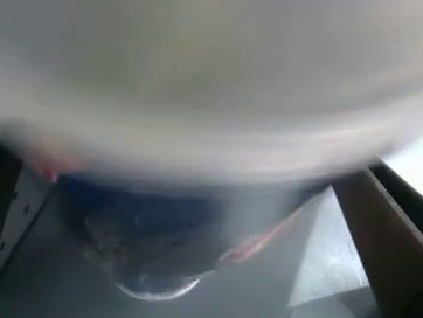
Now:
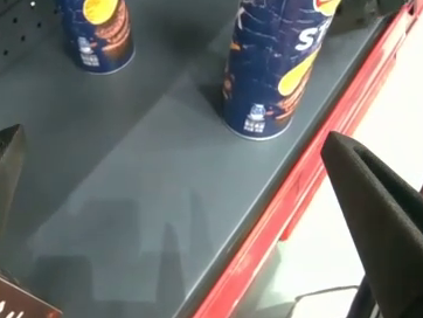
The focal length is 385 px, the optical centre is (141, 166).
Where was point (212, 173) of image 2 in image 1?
out of view
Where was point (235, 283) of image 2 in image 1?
out of view
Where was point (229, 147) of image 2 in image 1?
out of view
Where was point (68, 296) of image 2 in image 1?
out of view
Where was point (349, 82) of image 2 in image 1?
out of view
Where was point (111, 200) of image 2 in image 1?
out of view
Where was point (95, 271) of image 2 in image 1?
out of view
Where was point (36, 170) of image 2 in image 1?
out of view
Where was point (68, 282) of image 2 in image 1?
out of view
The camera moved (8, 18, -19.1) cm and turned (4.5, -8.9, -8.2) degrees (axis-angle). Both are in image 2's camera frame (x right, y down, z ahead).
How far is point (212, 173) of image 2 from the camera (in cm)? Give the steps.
Same point in image 1: out of view, so can't triangulate
Estimated depth ≈ 33.3 cm
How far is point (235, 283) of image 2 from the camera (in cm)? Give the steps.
Same point in image 1: out of view, so can't triangulate
Estimated depth ≈ 30.4 cm
